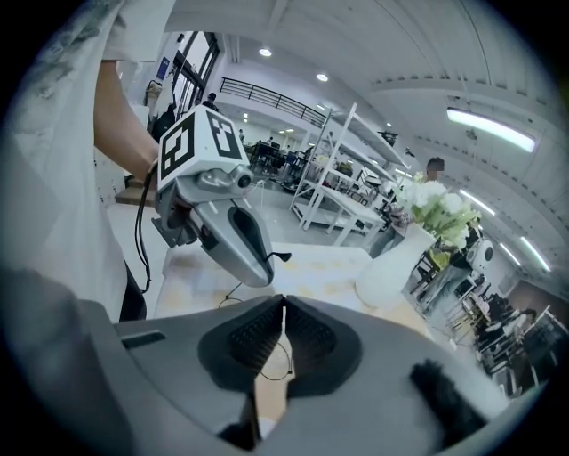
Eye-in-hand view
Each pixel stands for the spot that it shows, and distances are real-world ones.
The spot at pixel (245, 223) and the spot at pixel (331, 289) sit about 237mm from each other.
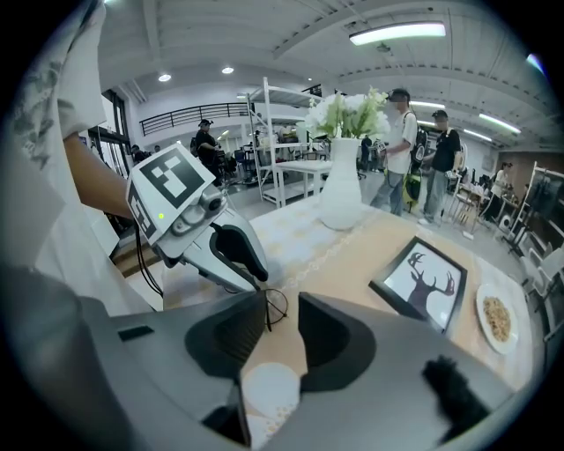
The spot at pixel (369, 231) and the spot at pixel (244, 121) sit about 5699mm from each other.
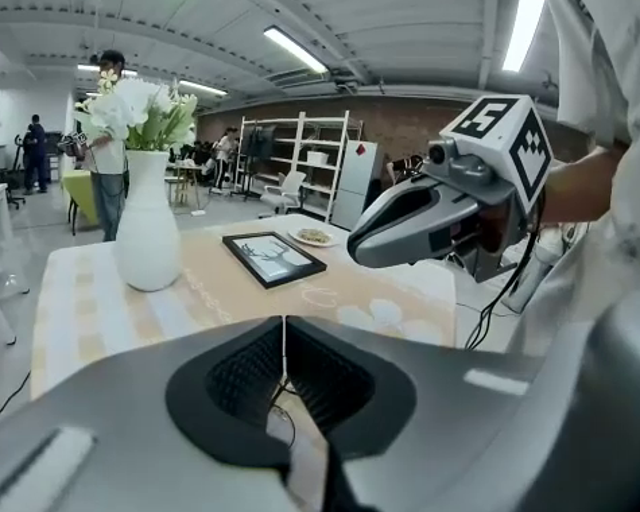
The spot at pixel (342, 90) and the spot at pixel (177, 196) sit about 3780mm from each other.
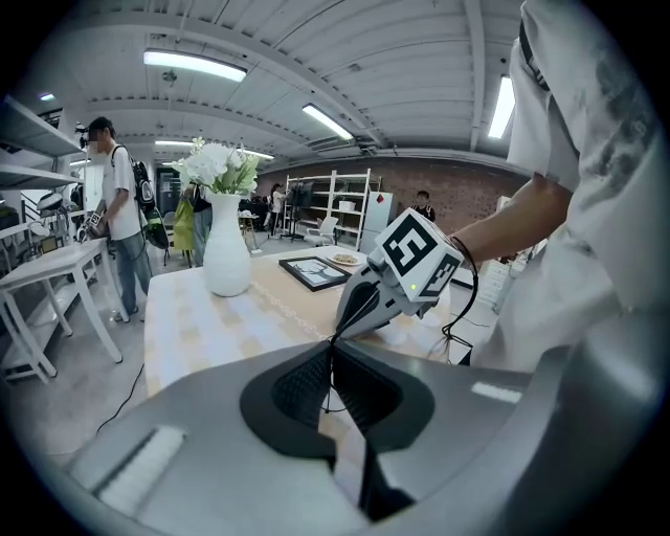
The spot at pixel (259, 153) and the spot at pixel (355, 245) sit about 4412mm from each other.
